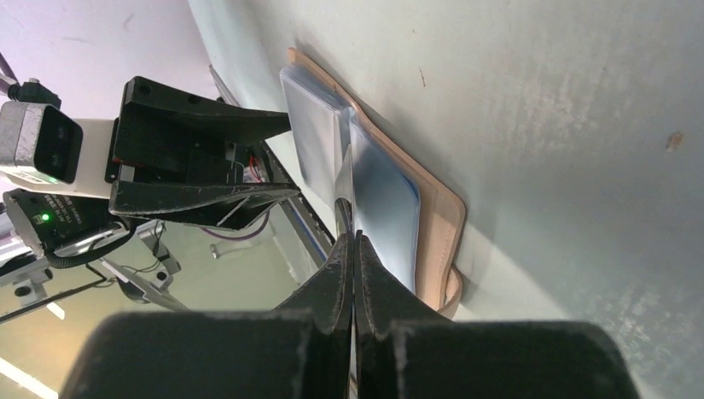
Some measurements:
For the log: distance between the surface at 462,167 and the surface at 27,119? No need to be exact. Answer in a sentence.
The Euclidean distance from the surface at 462,167 to the surface at 27,119 measures 25 cm.

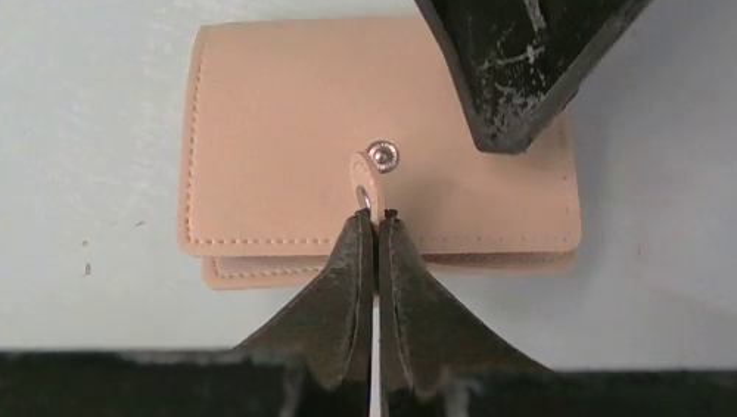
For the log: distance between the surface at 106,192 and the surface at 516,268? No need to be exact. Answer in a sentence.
The Euclidean distance from the surface at 106,192 to the surface at 516,268 measures 14 cm.

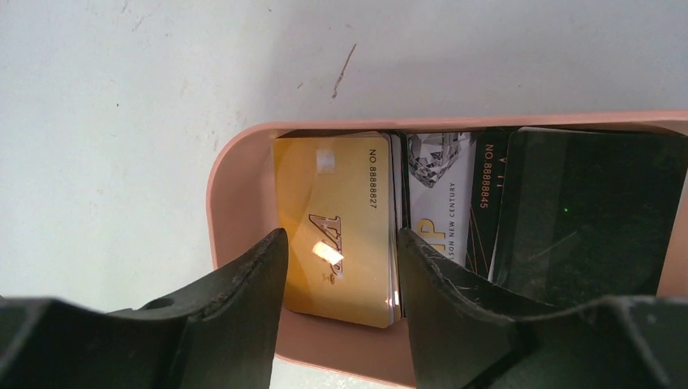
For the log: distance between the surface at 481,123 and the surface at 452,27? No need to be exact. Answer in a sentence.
The Euclidean distance from the surface at 481,123 to the surface at 452,27 measures 4 cm.

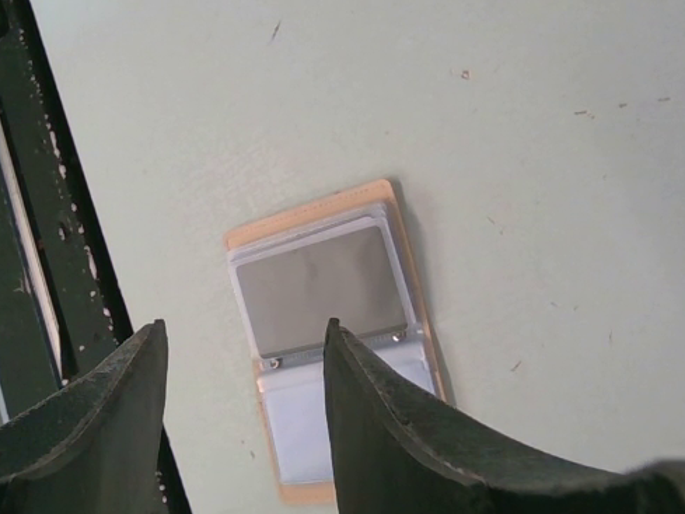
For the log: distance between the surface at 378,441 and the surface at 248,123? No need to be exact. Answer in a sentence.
The Euclidean distance from the surface at 378,441 to the surface at 248,123 measures 30 cm.

